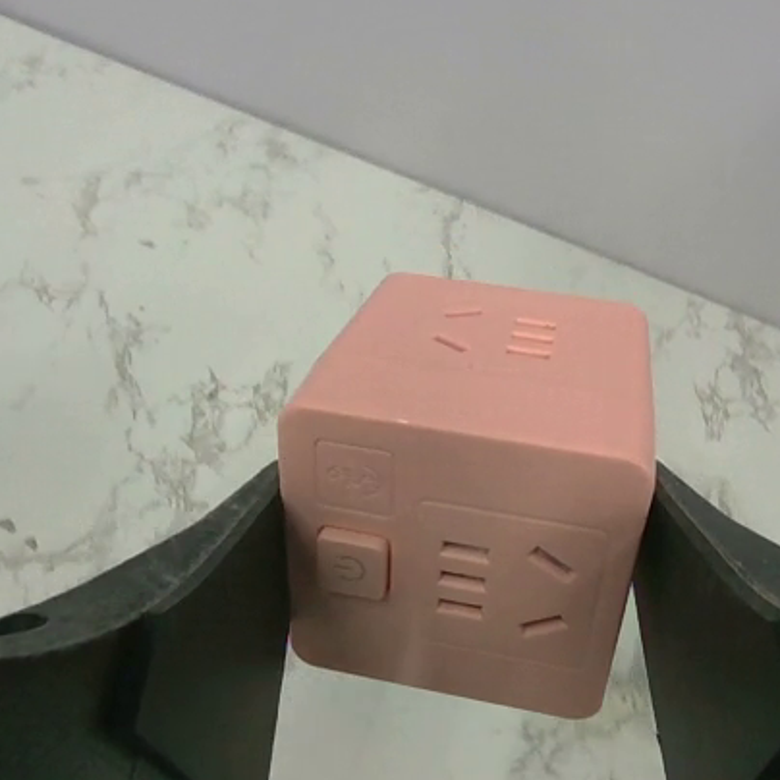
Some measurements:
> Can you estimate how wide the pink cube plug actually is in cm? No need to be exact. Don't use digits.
six centimetres
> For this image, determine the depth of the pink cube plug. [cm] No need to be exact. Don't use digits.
twelve centimetres
